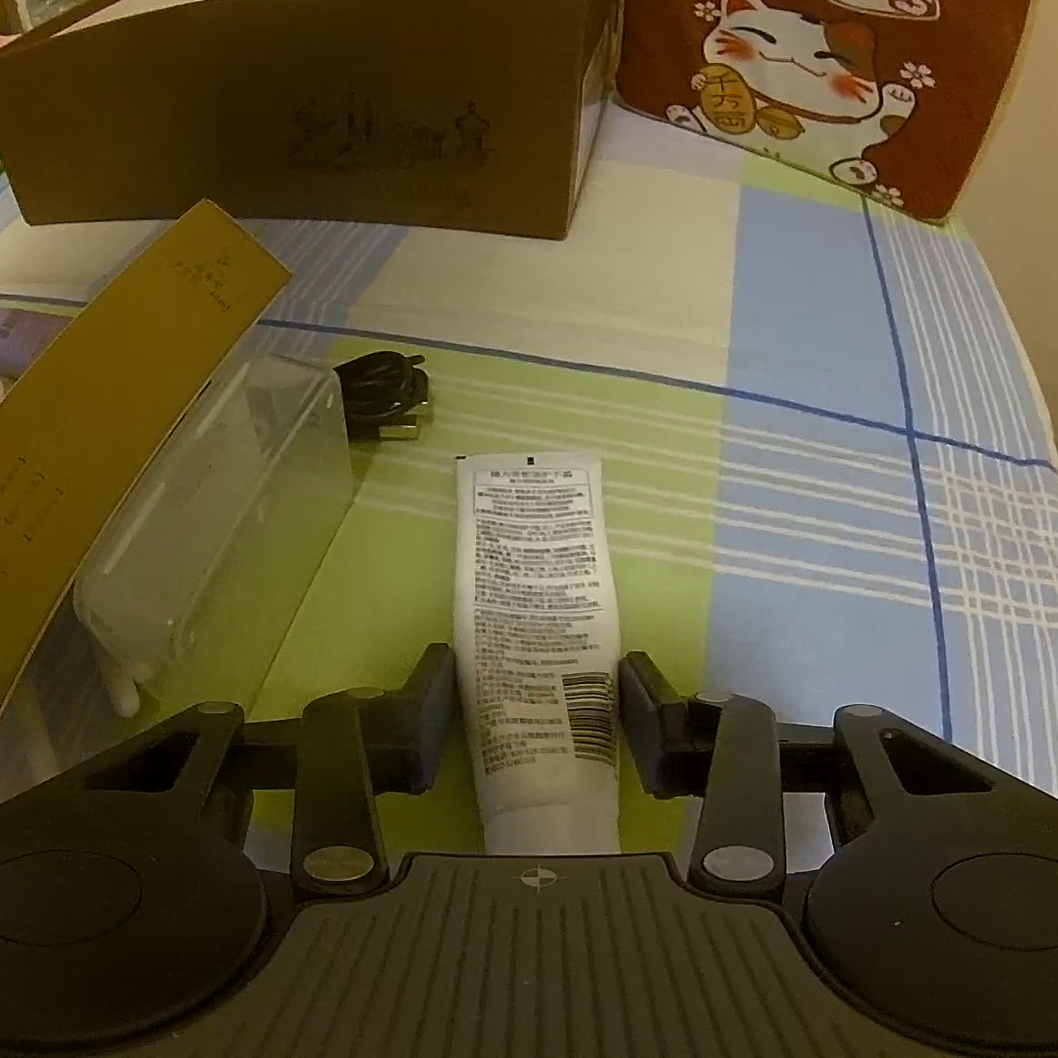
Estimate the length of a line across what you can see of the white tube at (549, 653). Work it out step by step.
True span ≈ 3.5 cm
Edges: (456, 653), (618, 653)
Apparent span = 618 - 456 = 162 px
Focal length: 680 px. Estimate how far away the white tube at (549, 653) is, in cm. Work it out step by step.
Depth = focal length · true span / apparent span = 680 · 3.5 / 162 = 14.7 cm
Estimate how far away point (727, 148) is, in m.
0.365
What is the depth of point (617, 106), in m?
0.395
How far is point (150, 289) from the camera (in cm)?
13.9
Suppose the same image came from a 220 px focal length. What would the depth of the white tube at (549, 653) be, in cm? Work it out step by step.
Depth = focal length · true span / apparent span = 220 · 3.5 / 162 = 4.8 cm
